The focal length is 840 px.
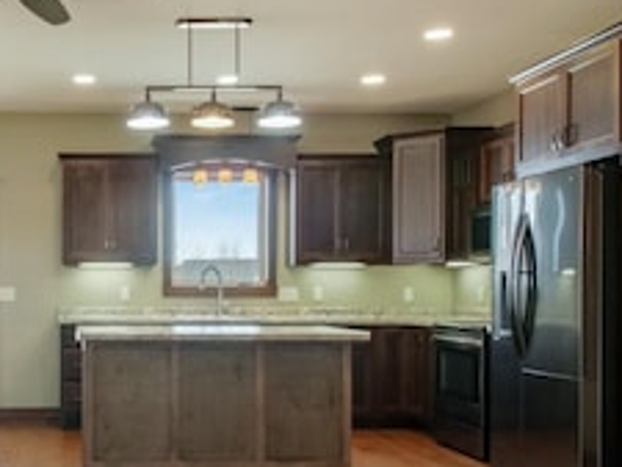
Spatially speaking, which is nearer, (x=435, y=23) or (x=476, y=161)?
(x=435, y=23)

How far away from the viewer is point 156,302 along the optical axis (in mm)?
7508

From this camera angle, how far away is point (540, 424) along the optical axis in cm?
503

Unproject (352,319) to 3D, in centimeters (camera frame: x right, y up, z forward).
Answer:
(32, -75, 760)

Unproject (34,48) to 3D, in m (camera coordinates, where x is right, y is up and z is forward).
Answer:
(-1.78, 1.21, 5.29)

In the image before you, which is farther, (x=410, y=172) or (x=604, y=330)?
(x=410, y=172)

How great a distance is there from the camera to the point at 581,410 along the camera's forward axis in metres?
4.71

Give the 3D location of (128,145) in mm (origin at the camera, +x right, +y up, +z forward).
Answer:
(-1638, 800, 7487)

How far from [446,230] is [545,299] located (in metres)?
2.51

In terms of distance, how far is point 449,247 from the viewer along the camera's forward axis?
7465mm

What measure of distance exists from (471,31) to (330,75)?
1220mm

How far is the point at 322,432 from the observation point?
16.4 ft

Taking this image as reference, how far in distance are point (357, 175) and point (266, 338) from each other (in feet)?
10.8

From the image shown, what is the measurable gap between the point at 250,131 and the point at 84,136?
1.49m

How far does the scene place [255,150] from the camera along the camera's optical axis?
7.60m

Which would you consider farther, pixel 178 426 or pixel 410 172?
pixel 410 172

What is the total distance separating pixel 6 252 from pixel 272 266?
2402 mm

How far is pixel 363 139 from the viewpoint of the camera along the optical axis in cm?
809

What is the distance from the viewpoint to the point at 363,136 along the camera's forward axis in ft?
26.6

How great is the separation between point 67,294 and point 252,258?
1715mm

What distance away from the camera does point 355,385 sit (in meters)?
7.35
